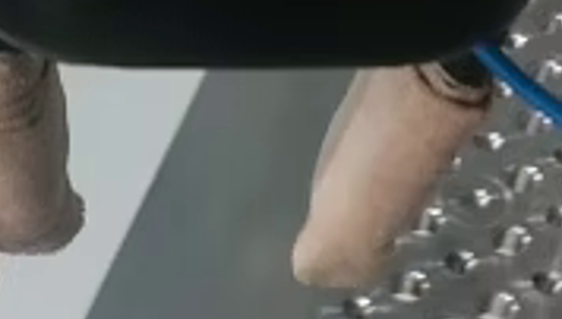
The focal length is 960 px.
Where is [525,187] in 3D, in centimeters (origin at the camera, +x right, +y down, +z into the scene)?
(6.2, 0.7, 25.8)

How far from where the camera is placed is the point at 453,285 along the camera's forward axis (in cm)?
23.8

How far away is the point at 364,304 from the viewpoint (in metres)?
0.236

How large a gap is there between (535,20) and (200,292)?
0.441 feet

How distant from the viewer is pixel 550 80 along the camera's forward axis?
0.282 m

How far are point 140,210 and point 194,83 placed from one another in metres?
0.049

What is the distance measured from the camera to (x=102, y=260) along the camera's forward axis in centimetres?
24.4

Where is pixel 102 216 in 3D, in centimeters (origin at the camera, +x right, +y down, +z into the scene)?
(-4.7, 1.5, 25.3)

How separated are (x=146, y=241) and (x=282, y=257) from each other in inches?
1.39

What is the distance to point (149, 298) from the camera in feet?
0.774

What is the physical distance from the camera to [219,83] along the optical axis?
28.4 centimetres

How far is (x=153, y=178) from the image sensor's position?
0.262 meters

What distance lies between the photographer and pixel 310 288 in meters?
0.238

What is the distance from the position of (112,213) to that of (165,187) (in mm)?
16

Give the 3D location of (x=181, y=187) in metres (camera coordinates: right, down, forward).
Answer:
(-0.027, 0.008, 0.259)

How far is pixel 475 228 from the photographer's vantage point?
0.817ft
